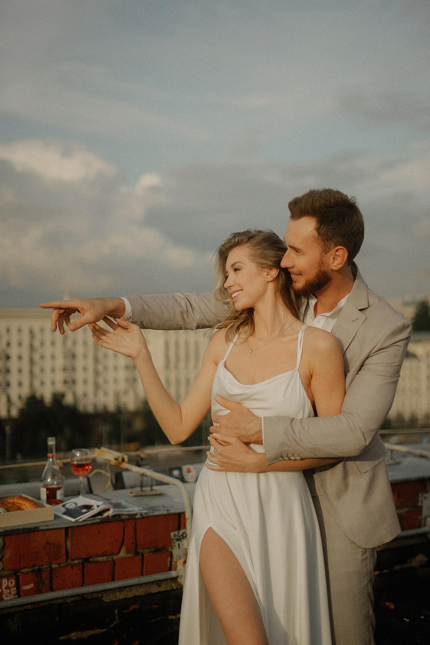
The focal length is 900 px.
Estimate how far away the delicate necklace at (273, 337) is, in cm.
241.0
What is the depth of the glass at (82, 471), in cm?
392.0
